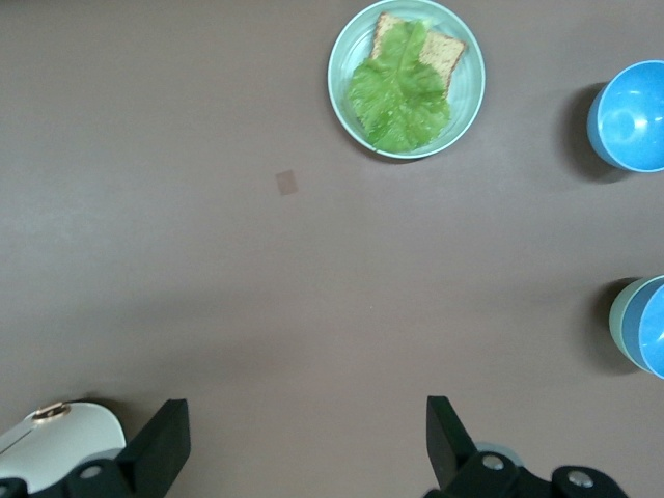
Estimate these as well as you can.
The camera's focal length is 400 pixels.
Q1. Point to a pale-green plate.
A1. 349,47

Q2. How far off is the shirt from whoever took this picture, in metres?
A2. I'd need a view that shows the shirt, and this one doesn't.

Q3. Distance, the green bowl located at 617,323 to the spot at 402,77, in metres?
A3. 0.423 m

